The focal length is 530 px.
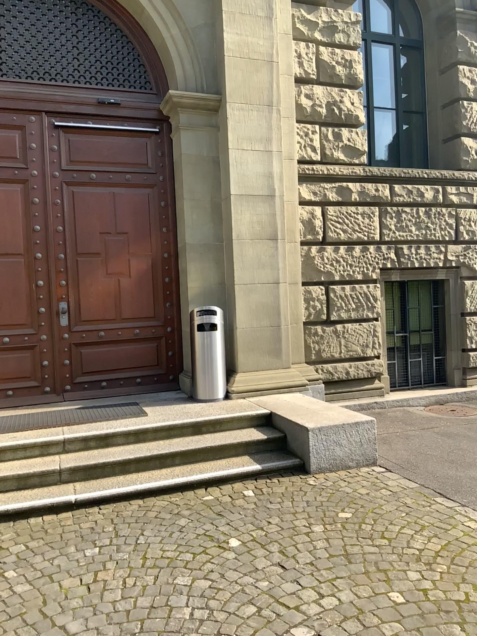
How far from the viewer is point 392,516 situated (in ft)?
11.7

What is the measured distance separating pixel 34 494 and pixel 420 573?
2.75 meters

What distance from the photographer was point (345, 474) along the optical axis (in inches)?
177

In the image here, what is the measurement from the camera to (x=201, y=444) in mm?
4801

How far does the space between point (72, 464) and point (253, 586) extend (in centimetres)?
217

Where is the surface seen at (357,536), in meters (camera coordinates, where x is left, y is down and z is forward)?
(-0.75, 1.41, 3.31)

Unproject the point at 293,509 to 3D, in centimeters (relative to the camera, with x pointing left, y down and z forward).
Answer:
(-40, 141, 377)

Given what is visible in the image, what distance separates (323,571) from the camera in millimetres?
2928

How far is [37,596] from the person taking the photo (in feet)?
9.23

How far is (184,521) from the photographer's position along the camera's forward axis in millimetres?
3631

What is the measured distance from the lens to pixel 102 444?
4.73 metres

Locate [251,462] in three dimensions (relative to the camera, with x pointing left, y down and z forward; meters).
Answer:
(-0.12, 1.31, 4.59)

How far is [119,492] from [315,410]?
75.8 inches

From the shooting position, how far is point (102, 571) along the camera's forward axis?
3.04 meters

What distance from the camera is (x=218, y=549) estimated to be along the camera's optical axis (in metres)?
3.23
